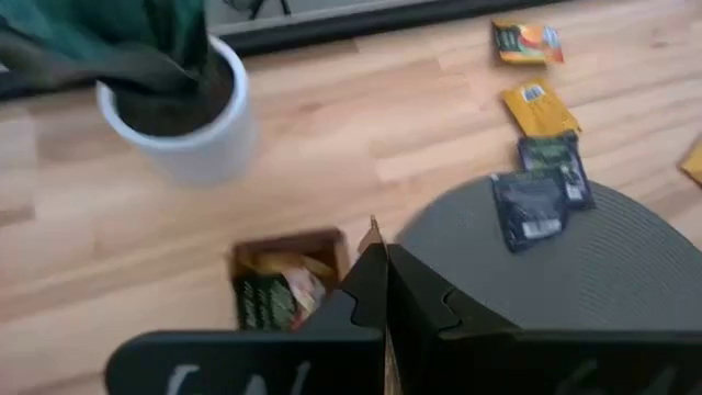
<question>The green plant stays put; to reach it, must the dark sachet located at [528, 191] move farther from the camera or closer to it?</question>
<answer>Closer</answer>
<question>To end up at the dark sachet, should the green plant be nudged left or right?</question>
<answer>Right</answer>
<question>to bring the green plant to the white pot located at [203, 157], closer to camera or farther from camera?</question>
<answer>Farther</answer>
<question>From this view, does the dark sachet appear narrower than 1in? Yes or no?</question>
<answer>No</answer>
